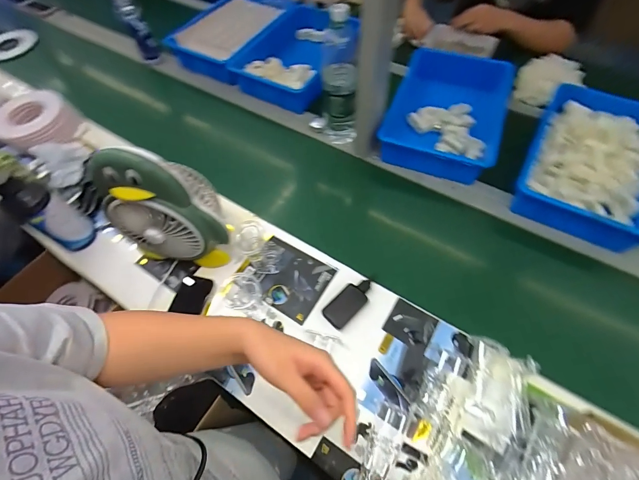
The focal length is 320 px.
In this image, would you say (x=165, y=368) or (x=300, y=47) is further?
(x=300, y=47)

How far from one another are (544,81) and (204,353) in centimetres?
109.1

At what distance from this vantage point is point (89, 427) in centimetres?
23.6

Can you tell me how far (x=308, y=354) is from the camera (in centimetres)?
30.5

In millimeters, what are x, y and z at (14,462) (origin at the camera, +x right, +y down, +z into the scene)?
(-187, 137, 195)

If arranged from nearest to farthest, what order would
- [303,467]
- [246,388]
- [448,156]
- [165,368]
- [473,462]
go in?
[165,368] → [473,462] → [246,388] → [448,156] → [303,467]

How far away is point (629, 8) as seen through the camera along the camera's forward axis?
1434 mm

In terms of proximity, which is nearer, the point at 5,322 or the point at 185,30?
the point at 5,322

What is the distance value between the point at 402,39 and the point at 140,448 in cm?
123.1

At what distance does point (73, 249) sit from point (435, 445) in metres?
0.871

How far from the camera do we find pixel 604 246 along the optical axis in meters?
0.681

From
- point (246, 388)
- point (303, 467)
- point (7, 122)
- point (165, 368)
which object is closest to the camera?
point (165, 368)

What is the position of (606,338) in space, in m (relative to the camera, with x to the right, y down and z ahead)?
(1.459, 0.503, 1.616)

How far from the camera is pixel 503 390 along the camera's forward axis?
1.853ft

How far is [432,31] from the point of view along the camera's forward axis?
95.9cm

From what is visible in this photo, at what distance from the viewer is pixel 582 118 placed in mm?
779

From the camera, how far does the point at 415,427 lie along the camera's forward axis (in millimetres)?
542

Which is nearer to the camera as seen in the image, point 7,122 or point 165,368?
point 165,368

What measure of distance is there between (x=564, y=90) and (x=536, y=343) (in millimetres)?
1527

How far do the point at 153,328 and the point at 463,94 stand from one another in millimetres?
1001

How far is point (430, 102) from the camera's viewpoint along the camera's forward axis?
961 mm

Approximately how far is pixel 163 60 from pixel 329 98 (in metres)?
0.749

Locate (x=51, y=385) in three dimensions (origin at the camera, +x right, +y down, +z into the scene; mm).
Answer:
(-227, 123, 269)
